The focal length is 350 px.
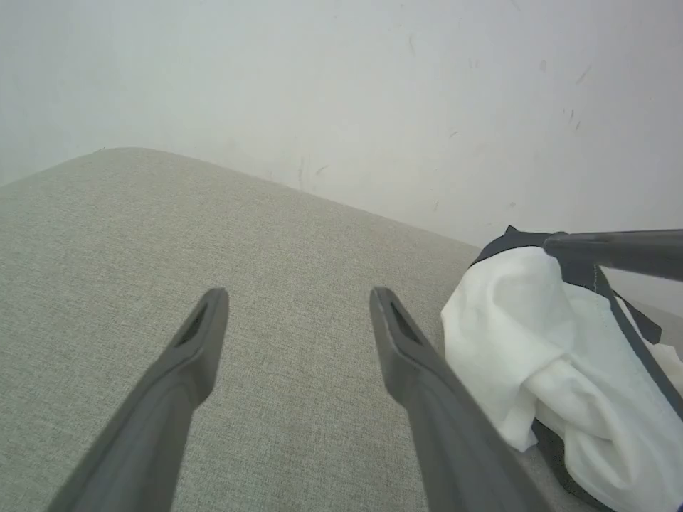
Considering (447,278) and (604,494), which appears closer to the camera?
(604,494)

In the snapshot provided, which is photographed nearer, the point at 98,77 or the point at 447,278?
the point at 447,278

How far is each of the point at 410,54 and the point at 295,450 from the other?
57.1cm

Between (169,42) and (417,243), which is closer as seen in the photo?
(417,243)

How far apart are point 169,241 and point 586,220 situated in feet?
2.294

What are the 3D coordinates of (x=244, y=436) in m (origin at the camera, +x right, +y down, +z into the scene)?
(-0.056, 0.104, 0.198)

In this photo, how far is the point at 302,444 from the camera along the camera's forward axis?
0.204 metres

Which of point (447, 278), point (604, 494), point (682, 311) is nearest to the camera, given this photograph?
point (604, 494)

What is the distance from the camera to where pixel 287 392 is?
0.223 meters

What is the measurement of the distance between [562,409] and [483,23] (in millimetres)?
547

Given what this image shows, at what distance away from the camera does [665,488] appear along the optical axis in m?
0.177

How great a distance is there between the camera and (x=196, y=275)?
280 millimetres

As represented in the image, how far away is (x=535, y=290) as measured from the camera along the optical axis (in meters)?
0.216

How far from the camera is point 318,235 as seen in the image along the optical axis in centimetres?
39.0

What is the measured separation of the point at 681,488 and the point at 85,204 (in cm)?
48.4

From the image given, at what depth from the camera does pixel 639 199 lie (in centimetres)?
63.3

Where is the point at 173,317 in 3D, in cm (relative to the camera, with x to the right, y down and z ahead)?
(-11.9, 4.4, 24.1)

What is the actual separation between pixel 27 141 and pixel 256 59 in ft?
1.877

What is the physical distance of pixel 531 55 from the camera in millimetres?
537

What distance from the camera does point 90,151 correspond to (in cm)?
69.5

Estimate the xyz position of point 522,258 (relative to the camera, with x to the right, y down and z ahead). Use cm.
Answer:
(11.2, 0.2, 22.8)

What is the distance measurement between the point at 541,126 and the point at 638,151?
16.6 cm

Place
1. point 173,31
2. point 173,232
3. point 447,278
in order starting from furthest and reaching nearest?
1. point 173,31
2. point 447,278
3. point 173,232
